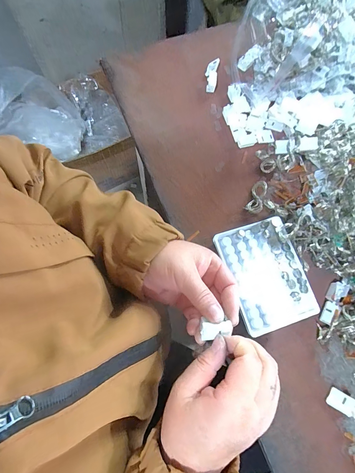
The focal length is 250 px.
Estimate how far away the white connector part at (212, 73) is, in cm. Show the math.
Endpoints: (213, 60), (209, 93)
Physical span ≈ 5.4 cm
Apparent span = sqrt((213 - 209)^2 + (93 - 60)^2) = 33 px
Depth = focal length * physical span / apparent span = 250 * 5.4 / 33 = 40.9 cm
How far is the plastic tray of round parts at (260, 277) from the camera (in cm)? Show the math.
Endpoints: (247, 224), (286, 326)
Physical span ≈ 14.0 cm
Apparent span = sqrt((286 - 247)^2 + (326 - 224)^2) = 109 px
Depth = focal length * physical span / apparent span = 250 * 14.0 / 109 = 32.1 cm
